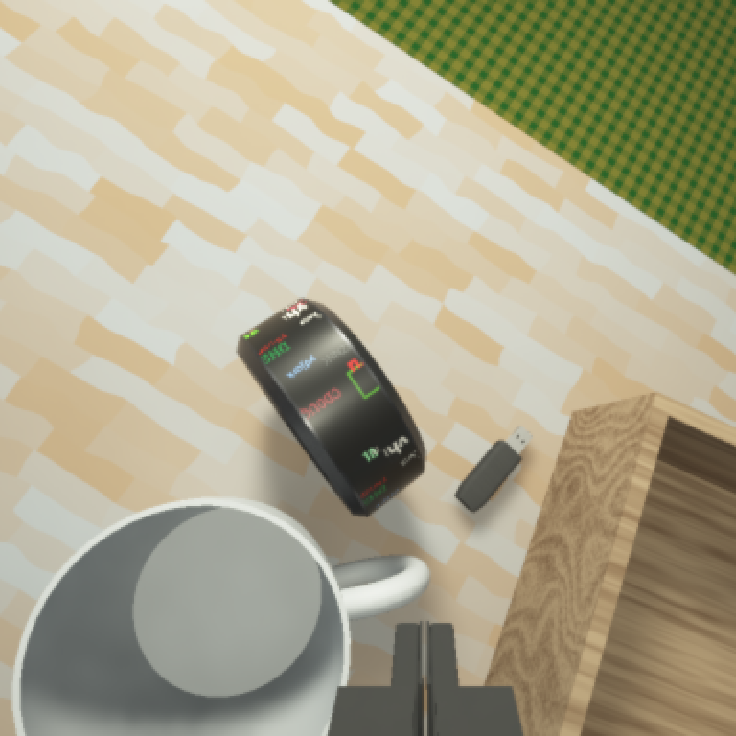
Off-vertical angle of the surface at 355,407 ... 80 deg
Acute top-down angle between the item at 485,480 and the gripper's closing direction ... 48 deg
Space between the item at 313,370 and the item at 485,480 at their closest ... 1.3 inches
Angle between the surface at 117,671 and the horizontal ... 85 deg
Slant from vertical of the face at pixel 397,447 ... 51 deg
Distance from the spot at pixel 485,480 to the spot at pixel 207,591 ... 5.1 inches
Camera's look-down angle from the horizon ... 78 deg
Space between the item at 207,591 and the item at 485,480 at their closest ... 1.7 inches
